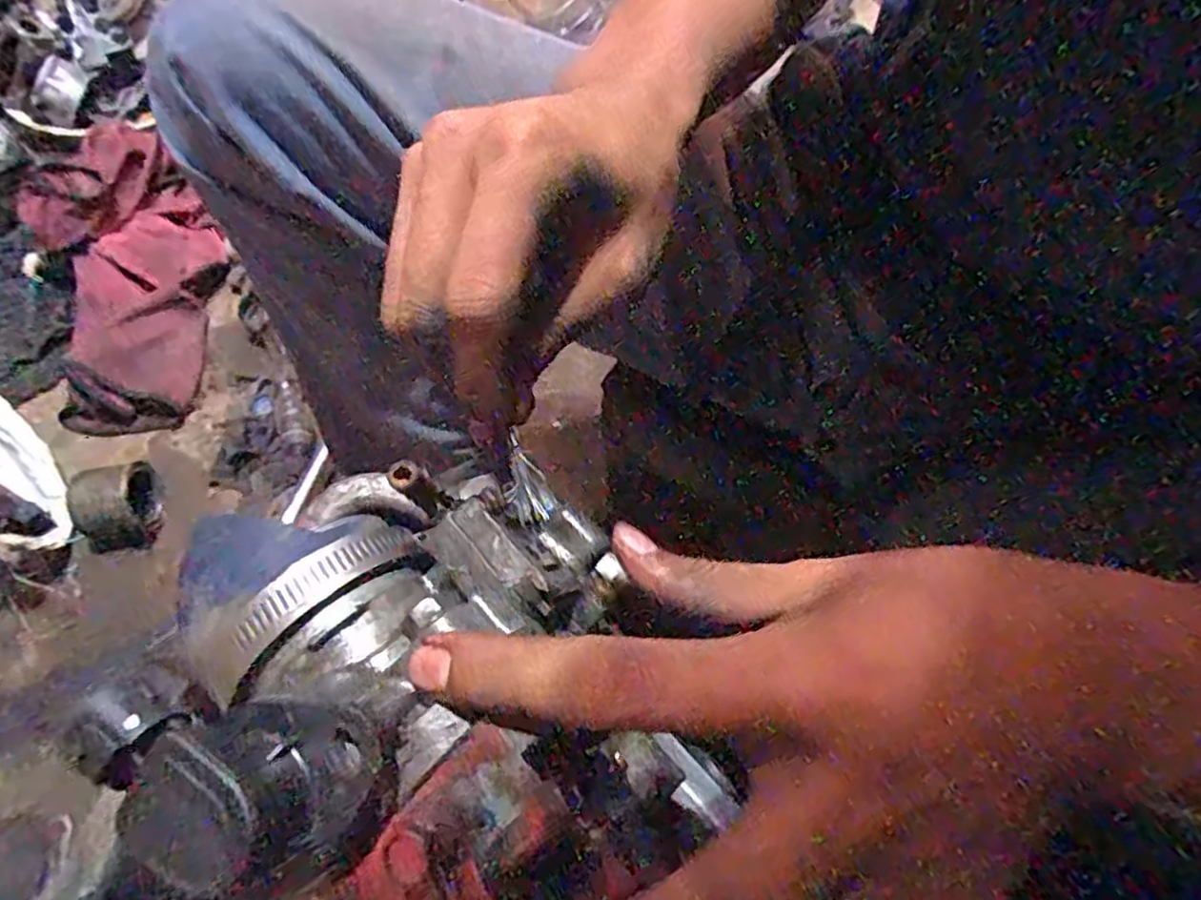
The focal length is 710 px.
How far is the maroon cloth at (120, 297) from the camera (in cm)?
85.7
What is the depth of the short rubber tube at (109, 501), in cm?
74.3
